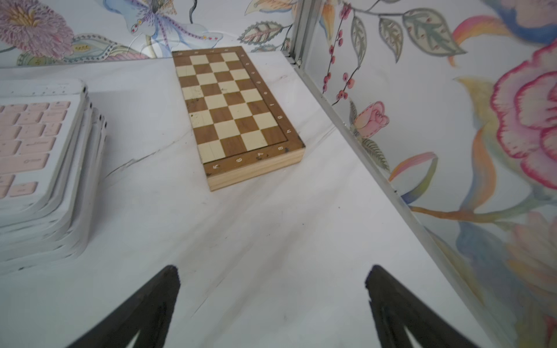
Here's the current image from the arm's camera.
How much distance separates the camera from the surface at column 219, row 94?
Answer: around 28.0 centimeters
I need to know which is nearer the camera, the surface at column 165, row 130 or the surface at column 286, row 208.
Answer: the surface at column 286, row 208
What's the as-the-crow-flies distance from the surface at column 253, row 268 to the surface at column 165, row 130?
Answer: around 20.6 centimeters
Camera distance of the surface at column 253, row 268?
Answer: around 18.5 centimeters
depth from camera for the surface at column 431, row 73
Answer: around 24.7 centimeters
How much distance separates the camera from the surface at column 400, row 50?
Answer: around 27.7 centimeters
Depth reading at the surface at column 438, row 195?
Answer: around 26.8 centimeters
